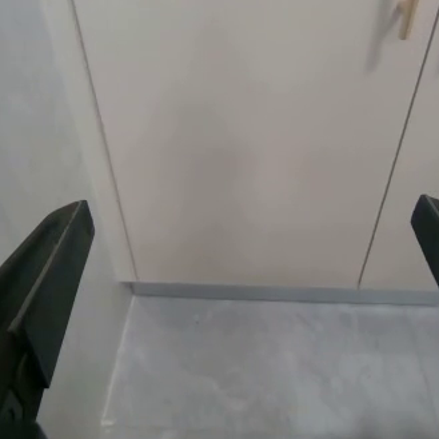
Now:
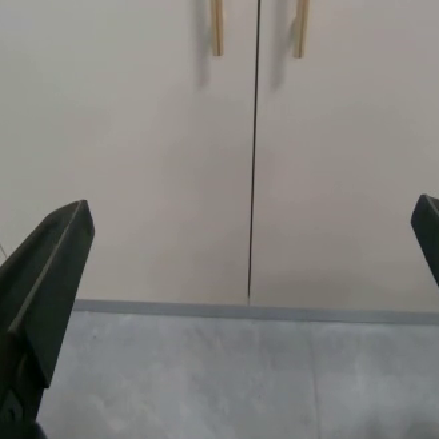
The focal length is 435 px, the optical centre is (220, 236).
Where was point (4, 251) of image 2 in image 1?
[127, 234]
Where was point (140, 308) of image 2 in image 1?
[237, 294]
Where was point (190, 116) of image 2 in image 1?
[351, 97]
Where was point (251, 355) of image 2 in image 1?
[353, 339]
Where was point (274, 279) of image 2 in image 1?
[388, 262]
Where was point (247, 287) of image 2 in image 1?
[360, 270]
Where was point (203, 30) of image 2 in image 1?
[387, 12]
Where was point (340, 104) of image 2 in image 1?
out of view
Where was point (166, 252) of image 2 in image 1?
[290, 235]
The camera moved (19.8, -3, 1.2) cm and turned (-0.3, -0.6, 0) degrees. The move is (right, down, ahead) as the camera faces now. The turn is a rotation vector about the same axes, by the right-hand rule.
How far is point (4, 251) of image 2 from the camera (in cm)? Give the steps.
Same point in image 1: (127, 234)
Lens distortion: small
Corrected for the turn = (127, 234) rotated by (0.3, 0.6, 0) degrees = (132, 232)
Parallax in x = 132 - 4 = 128 px
Pixels from centre = 132 - 220 = -88 px
Depth = (focal length * move right - pixels from centre * move ahead) / parallax = (435 * 19.8 - (-88) * 1.2) / 128 = (8613 - (-105.6)) / 128 = 8718.6 / 128 = 68.1 cm
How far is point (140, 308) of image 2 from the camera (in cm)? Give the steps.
Same point in image 1: (237, 294)
Lens distortion: small
Corrected for the turn = (237, 294) rotated by (0.3, 0.6, 0) degrees = (242, 292)
Parallax in x = 242 - 140 = 102 px
Pixels from centre = 242 - 220 = 22 px
Depth = (focal length * move right - pixels from centre * move ahead) / parallax = (435 * 19.8 - 22 * 1.2) / 102 = (8613 - 26.4) / 102 = 8586.6 / 102 = 84.2 cm
